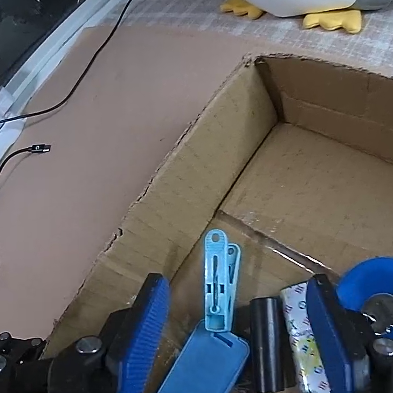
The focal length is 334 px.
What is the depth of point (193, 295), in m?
0.20
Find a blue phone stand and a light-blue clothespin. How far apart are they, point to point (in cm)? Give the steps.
Blue phone stand: at (200, 382), depth ≈ 16.4 cm
Light-blue clothespin: at (220, 287), depth ≈ 17.3 cm
Offset across the image ≈ 5.7 cm
Depth offset = 17.3 − 16.4 = 0.9 cm
Distance = √(offset across the image² + depth offset²) = √(5.7² + 0.9²) = 5.8 cm
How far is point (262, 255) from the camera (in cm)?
19.6
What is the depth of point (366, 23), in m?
0.26
